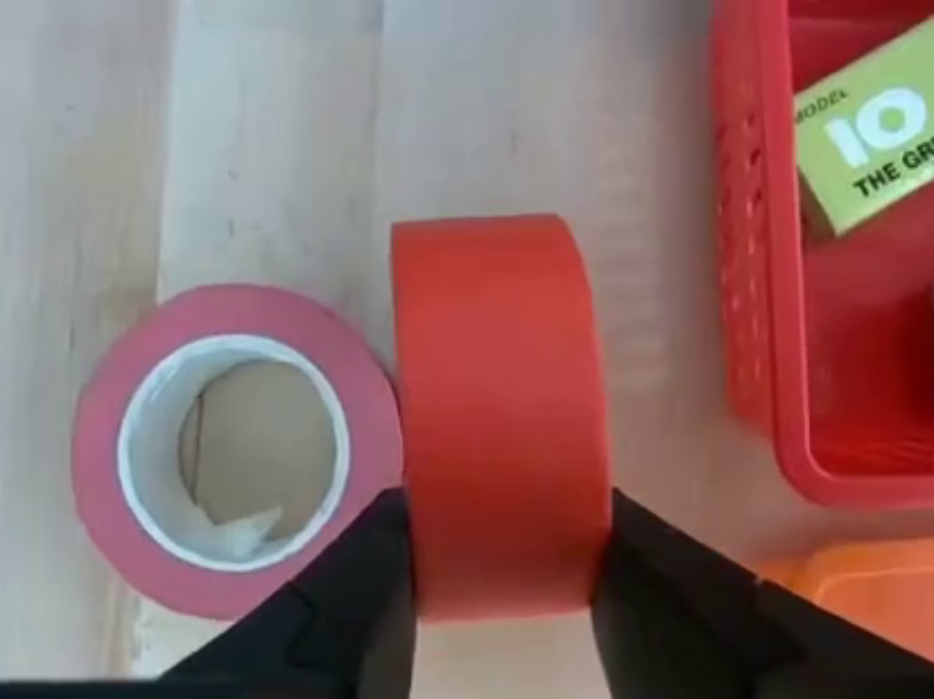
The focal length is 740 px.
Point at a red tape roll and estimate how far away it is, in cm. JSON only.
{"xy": [500, 374], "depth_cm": 8.9}
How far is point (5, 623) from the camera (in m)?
0.16
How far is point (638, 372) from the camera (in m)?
0.16
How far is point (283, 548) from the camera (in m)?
0.14
